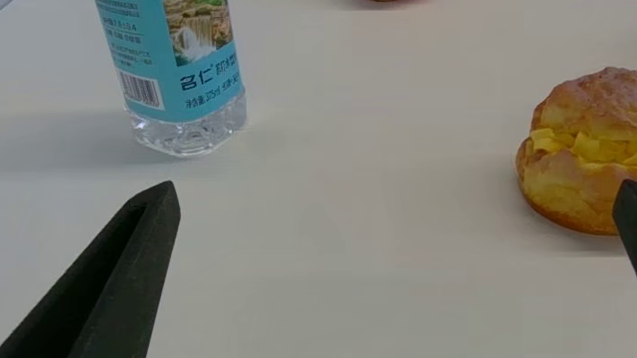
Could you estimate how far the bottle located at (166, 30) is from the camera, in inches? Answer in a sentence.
The z-distance from the camera to the bottle located at (166, 30) is 11.3 inches.
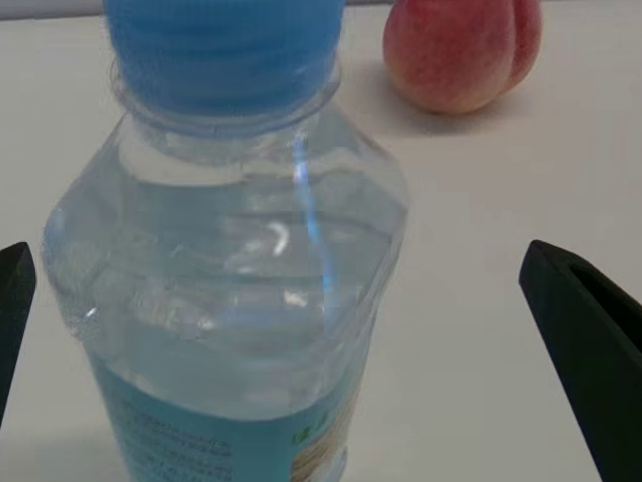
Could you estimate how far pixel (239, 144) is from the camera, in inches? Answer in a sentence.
The z-distance from the camera to pixel (239, 144) is 3.6 inches.
